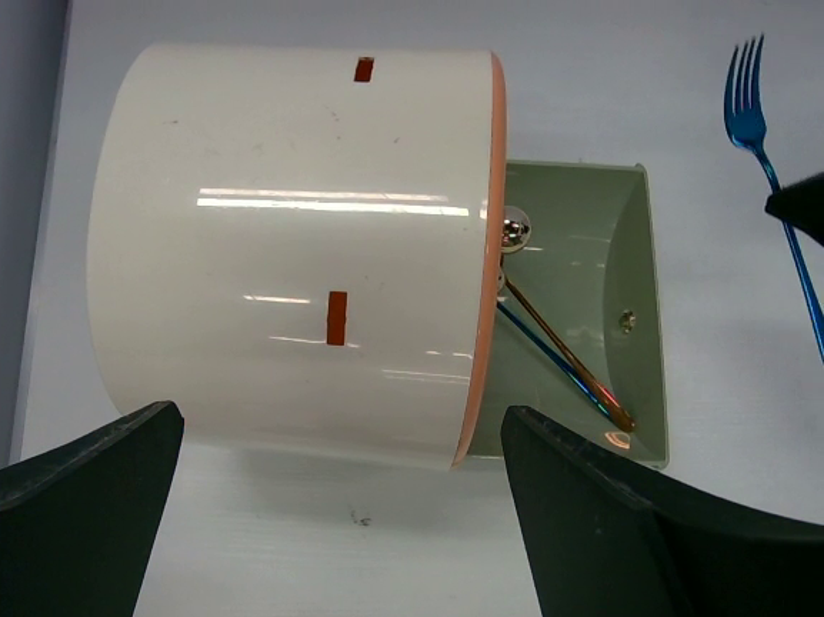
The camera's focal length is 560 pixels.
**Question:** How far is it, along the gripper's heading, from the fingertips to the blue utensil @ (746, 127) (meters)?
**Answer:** 0.209 m

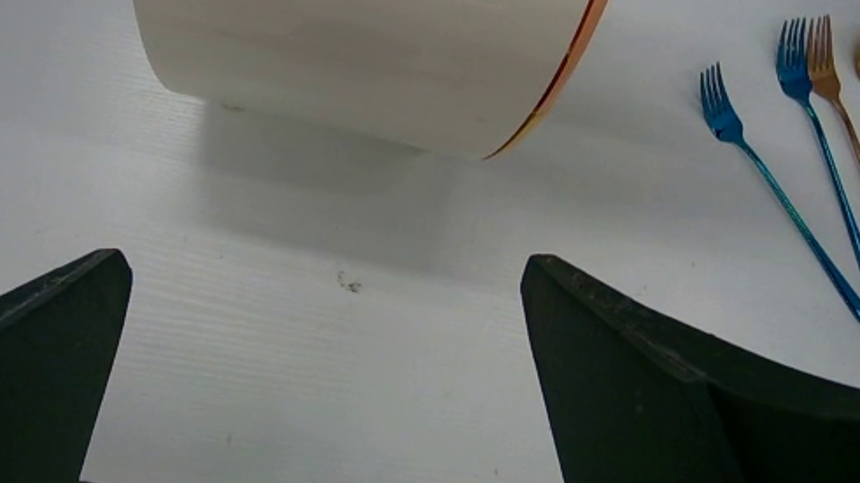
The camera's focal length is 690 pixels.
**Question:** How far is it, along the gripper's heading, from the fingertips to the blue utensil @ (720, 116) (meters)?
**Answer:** 0.263 m

